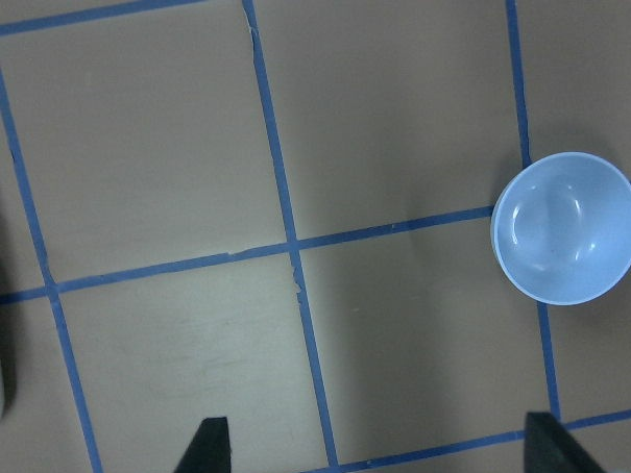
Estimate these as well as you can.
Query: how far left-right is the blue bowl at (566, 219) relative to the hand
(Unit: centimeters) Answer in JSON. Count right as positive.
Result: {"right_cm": 21.2}
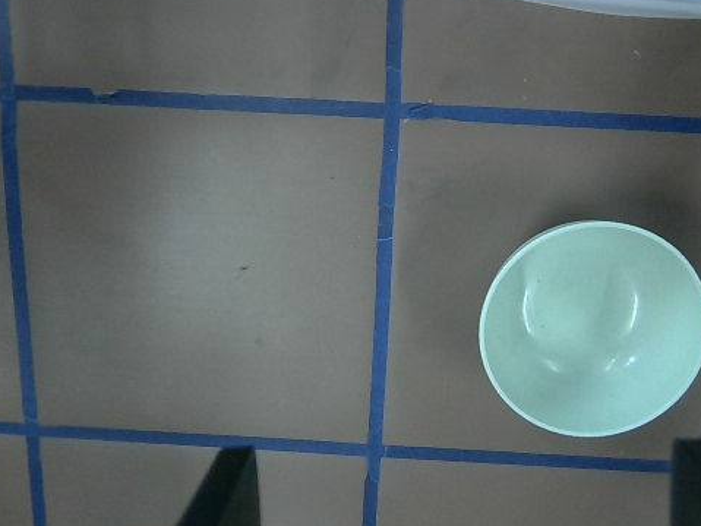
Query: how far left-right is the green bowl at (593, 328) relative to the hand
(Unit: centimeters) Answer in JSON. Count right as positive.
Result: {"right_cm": 10.8}
